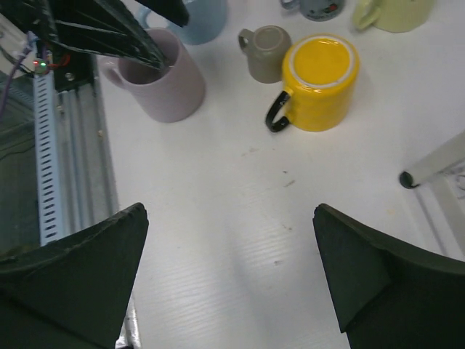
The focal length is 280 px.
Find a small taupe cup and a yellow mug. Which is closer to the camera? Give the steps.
Small taupe cup: pixel (265, 51), depth ≈ 36.4 cm
Yellow mug: pixel (320, 73), depth ≈ 30.5 cm
Depths: 30.5 < 36.4
Answer: yellow mug
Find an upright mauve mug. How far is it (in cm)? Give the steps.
Position in the image: (163, 80)
Endpoints: (132, 95), (191, 57)
Span in the image = sqrt((191 - 132)^2 + (95 - 57)^2) = 70 px
True span ≈ 8.9 cm
Distance from the camera = focal length * true span / span in the image = 280 * 8.9 / 70 = 35.6 cm
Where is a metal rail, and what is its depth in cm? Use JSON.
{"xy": [58, 145], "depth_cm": 45.0}
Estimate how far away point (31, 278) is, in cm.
6.4
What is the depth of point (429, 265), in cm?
7.1
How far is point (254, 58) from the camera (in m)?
0.379
